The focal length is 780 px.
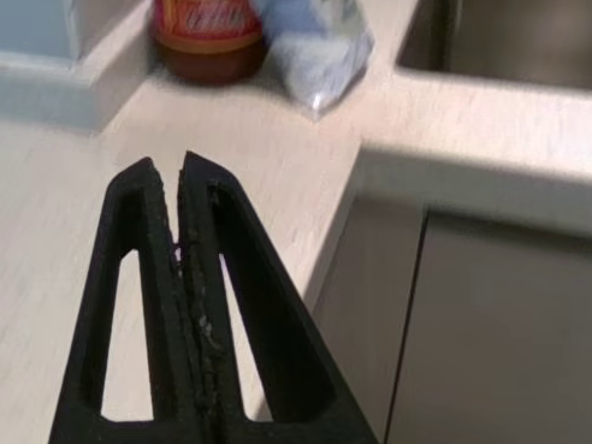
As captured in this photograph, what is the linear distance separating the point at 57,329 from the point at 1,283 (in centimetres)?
5.1

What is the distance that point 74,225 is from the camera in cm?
46.2

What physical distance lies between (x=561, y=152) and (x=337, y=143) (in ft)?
0.446

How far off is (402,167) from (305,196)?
0.081 metres

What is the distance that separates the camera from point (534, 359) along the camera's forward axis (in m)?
0.632

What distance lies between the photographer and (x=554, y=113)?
1.899ft

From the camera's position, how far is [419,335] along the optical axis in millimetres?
652

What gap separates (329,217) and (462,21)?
1.961ft

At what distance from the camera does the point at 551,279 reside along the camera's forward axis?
584 millimetres

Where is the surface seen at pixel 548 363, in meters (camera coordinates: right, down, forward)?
(0.177, 0.103, 0.632)

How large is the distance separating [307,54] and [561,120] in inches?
6.80

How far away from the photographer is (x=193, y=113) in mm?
567

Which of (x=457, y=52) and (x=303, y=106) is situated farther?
(x=457, y=52)

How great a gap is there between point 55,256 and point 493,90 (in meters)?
0.337

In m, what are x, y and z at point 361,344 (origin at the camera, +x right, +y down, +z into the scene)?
(0.049, 0.101, 0.678)

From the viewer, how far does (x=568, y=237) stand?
0.559 m

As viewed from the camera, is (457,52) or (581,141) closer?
(581,141)

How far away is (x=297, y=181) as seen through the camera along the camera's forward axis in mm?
509

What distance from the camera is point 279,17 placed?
53.7cm

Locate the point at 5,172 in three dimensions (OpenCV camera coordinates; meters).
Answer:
(-0.194, -0.033, 0.500)
